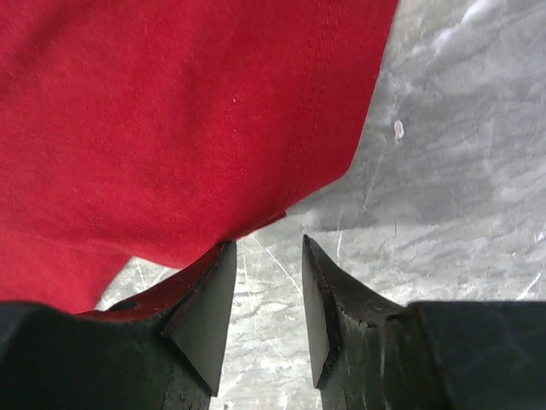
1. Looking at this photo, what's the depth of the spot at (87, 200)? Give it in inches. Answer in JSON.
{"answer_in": 6.0}
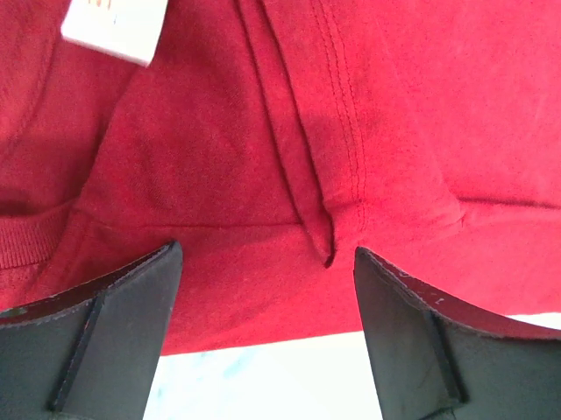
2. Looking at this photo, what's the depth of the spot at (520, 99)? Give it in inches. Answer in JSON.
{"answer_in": 8.3}
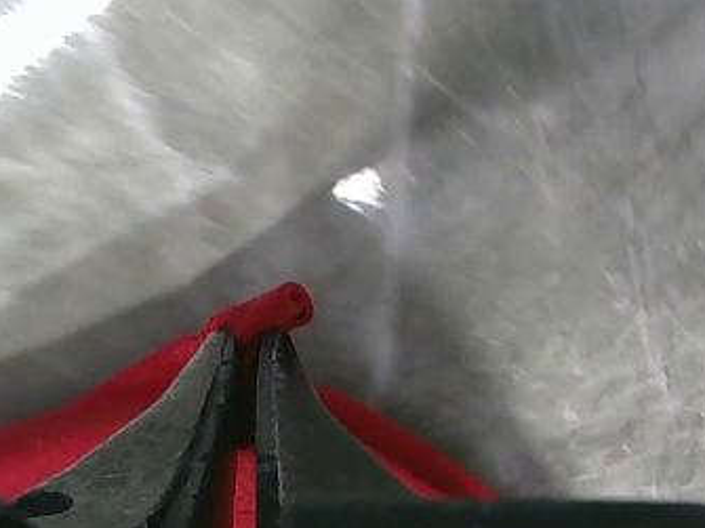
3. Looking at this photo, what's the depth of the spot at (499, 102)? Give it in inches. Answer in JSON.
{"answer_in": 6.2}
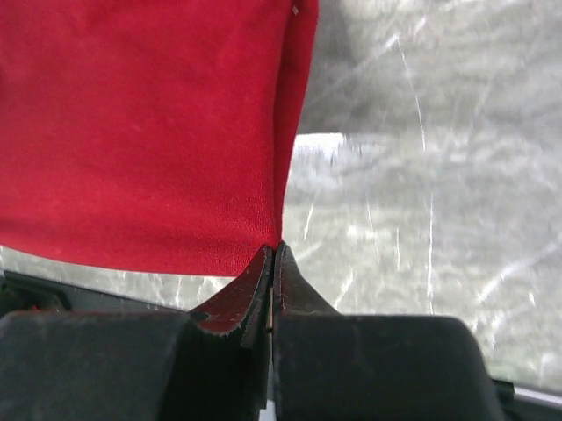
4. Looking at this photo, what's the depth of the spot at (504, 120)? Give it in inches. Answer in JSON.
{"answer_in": 7.7}
